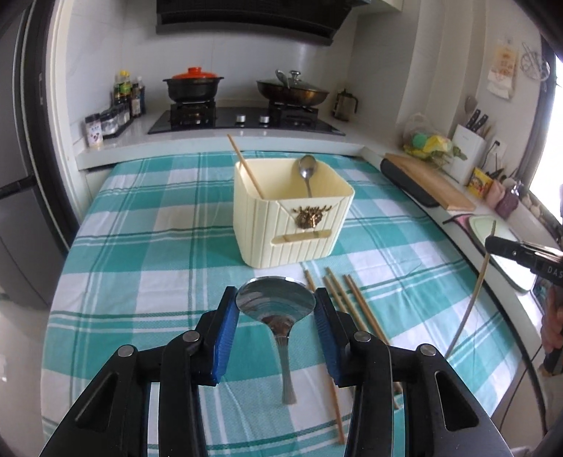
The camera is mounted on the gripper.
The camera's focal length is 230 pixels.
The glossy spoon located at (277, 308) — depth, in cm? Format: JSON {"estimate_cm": 10.9}
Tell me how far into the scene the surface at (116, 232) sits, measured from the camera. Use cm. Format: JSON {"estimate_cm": 34.8}
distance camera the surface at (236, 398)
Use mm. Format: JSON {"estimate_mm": 193}
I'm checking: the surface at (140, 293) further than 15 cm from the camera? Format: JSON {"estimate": true}
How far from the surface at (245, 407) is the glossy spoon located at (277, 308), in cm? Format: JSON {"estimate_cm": 17.5}
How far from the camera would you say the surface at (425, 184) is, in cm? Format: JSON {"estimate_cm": 56.6}
